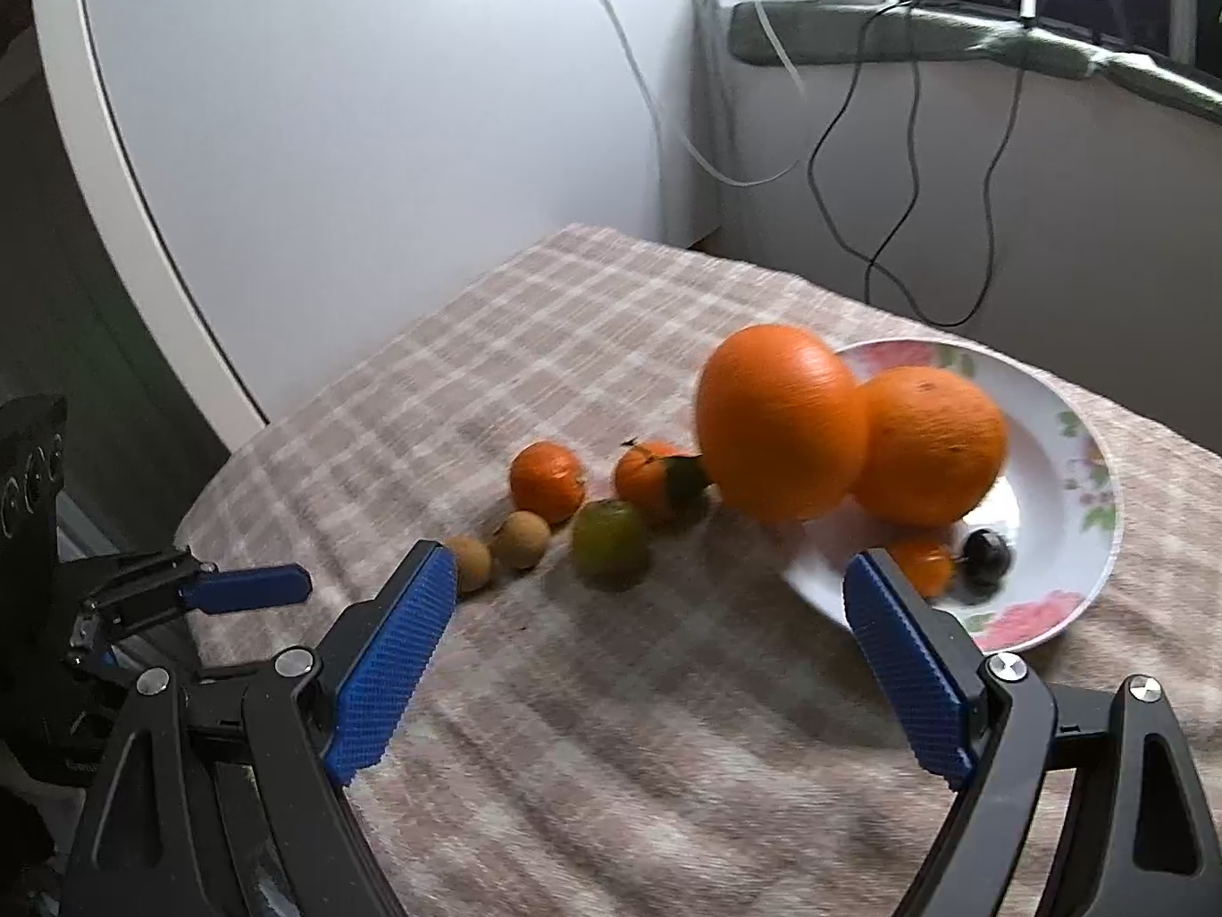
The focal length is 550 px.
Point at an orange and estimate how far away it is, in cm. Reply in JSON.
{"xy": [778, 405], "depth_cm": 17.3}
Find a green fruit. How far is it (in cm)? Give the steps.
Pixel: (609, 538)
Endpoints: (611, 500), (611, 580)
Apparent size = 580 − 500 = 80 px
True size ≈ 3.5 cm
Depth = focal length × true size ÷ apparent size = 550 × 3.5 ÷ 80 = 24.1 cm
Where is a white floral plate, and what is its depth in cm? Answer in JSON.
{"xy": [1051, 501], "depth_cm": 20.1}
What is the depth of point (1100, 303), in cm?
43.3
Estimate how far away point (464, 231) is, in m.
0.474
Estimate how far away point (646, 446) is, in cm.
25.2
